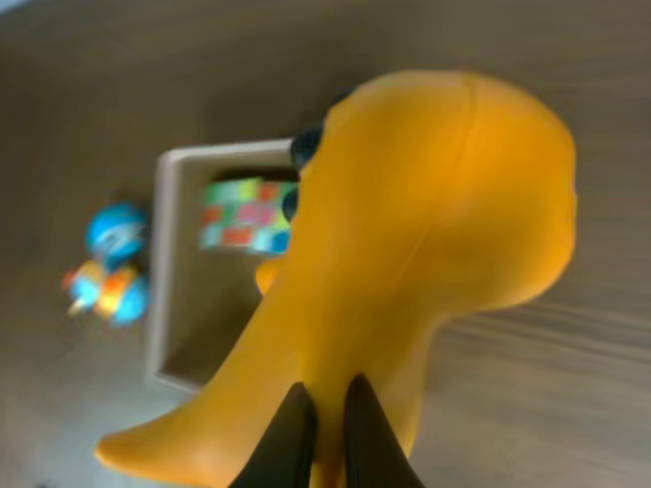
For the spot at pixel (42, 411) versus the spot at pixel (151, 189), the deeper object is the spot at pixel (42, 411).
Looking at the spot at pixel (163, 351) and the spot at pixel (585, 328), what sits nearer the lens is the spot at pixel (585, 328).
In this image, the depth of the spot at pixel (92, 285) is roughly forty-nine centimetres.
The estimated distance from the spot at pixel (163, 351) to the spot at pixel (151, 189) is twenty-four centimetres.
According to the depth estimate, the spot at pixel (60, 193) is sixty-two centimetres from the camera.
